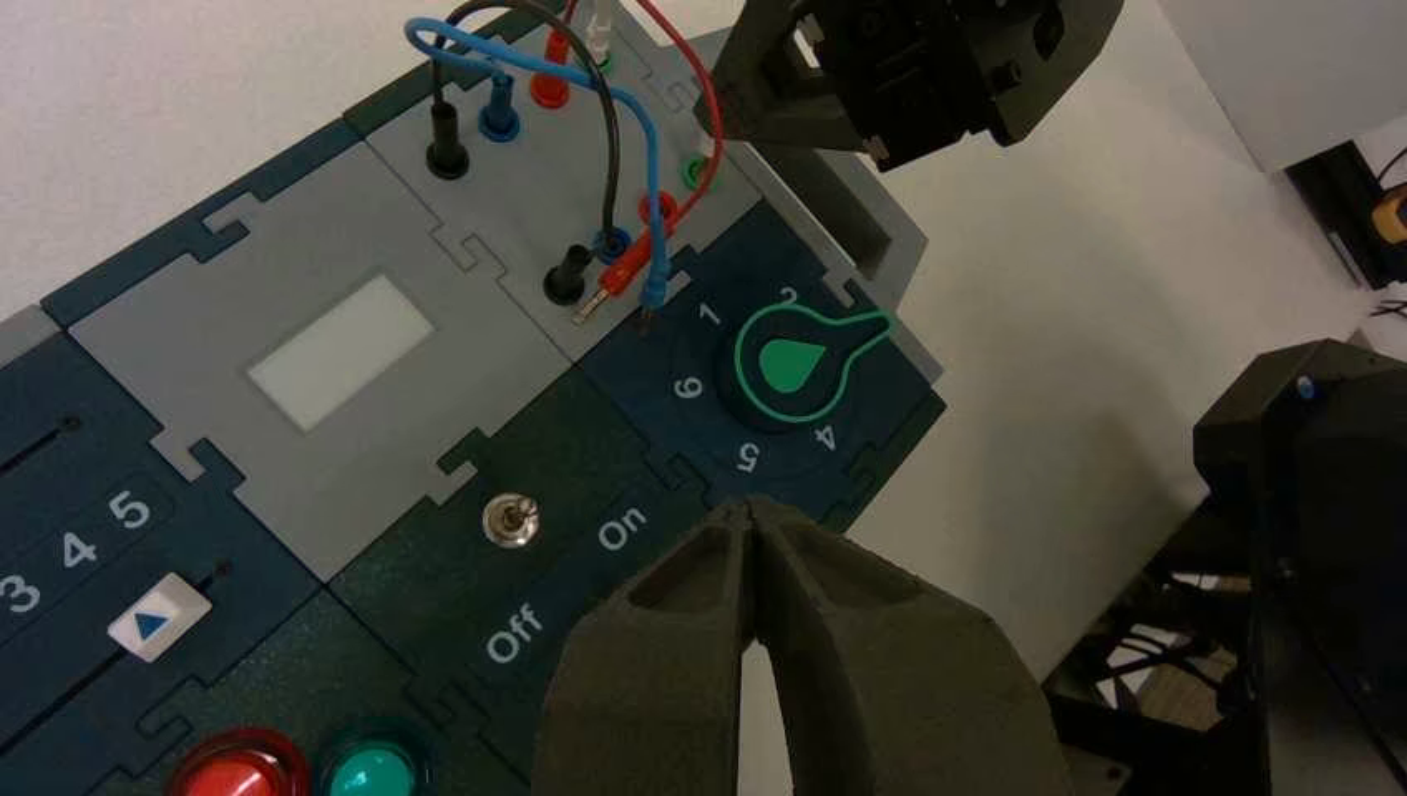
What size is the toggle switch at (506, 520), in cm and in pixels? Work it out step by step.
Actual size ≈ 1.7 cm
Endpoints: (481, 520), (540, 520)
Size in the image = 540 - 481 = 59 px
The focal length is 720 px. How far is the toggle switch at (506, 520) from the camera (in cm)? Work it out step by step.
Distance = focal length · actual size / size in the image = 720 · 1.7 / 59 = 20.7 cm
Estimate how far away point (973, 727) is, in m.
0.070
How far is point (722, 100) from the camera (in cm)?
21.5
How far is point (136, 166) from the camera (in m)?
0.284
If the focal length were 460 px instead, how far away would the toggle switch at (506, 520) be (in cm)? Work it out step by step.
Distance = focal length · actual size / size in the image = 460 · 1.7 / 59 = 13.3 cm
